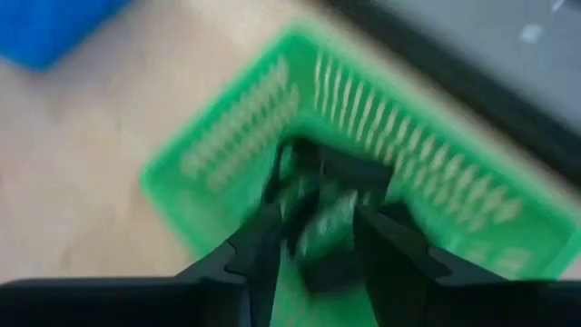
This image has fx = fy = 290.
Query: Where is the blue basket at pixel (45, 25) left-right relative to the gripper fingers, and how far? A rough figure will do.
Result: Left: 20 centimeters
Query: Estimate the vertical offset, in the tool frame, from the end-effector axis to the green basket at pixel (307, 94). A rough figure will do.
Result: Up: 3 centimeters
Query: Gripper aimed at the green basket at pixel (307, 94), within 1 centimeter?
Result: No
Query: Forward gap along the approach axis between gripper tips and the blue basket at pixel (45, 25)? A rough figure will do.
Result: 15 centimeters
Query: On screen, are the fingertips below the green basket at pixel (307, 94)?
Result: Yes
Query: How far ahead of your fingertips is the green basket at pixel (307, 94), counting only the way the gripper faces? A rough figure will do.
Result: 9 centimeters
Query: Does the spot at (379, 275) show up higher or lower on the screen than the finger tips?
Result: Lower
